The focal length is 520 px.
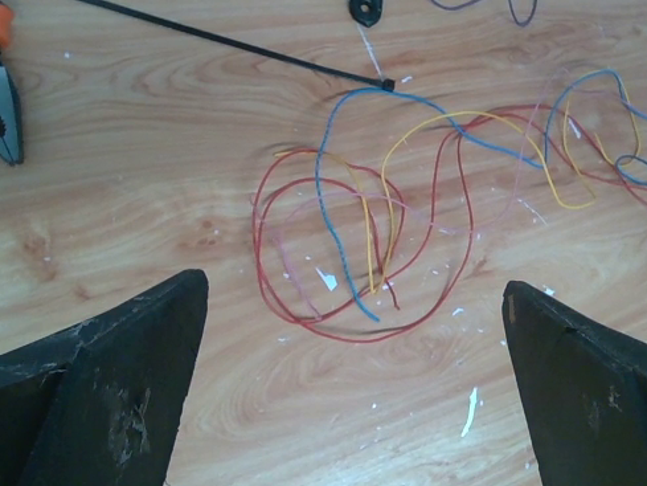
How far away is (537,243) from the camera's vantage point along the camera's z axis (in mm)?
395

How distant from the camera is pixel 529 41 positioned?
41.6 cm

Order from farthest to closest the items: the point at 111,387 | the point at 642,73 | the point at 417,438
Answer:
1. the point at 642,73
2. the point at 417,438
3. the point at 111,387

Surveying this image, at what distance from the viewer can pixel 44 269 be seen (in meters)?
0.292

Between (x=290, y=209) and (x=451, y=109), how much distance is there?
0.151 meters

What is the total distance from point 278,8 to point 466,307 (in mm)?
248

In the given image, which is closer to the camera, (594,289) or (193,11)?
(193,11)

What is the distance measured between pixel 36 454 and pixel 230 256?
248 mm

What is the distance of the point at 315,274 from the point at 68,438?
0.842 feet

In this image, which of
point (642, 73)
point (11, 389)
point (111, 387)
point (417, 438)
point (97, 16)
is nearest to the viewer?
point (11, 389)

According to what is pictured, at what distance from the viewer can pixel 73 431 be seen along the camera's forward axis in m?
0.085

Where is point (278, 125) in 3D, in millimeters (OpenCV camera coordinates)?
(-29, -78, 342)

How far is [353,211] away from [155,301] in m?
0.240

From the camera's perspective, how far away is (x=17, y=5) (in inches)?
11.86

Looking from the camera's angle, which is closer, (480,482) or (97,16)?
(97,16)

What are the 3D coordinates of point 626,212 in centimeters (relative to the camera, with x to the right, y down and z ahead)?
(26.2, -2.6, 42.8)

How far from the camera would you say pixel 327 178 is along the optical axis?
347mm

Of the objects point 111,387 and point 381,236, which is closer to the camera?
point 111,387

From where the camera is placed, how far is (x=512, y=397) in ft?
1.222

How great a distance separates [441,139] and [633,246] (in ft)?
0.657

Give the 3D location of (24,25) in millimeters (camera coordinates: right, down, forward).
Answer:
(-173, -126, 301)

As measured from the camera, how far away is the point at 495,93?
1.309 ft

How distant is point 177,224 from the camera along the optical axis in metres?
0.316
